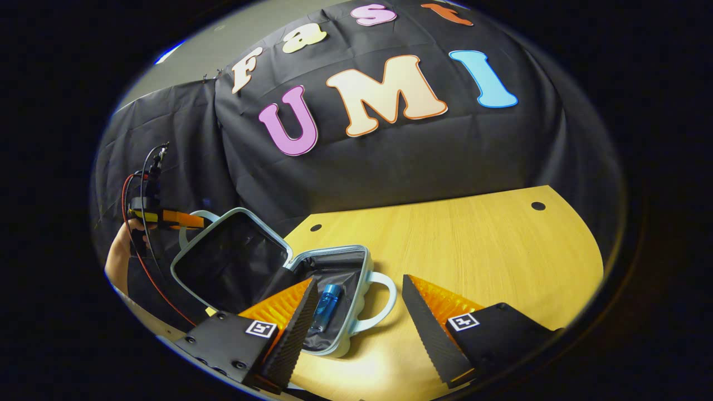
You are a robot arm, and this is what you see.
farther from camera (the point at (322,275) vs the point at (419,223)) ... the point at (419,223)
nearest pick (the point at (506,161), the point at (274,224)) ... the point at (506,161)
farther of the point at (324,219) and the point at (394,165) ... the point at (324,219)
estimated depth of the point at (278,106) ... 23.7 in
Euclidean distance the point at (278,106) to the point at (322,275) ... 29.8 in
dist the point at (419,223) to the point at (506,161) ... 16.5 in
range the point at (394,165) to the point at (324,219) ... 15.3 in
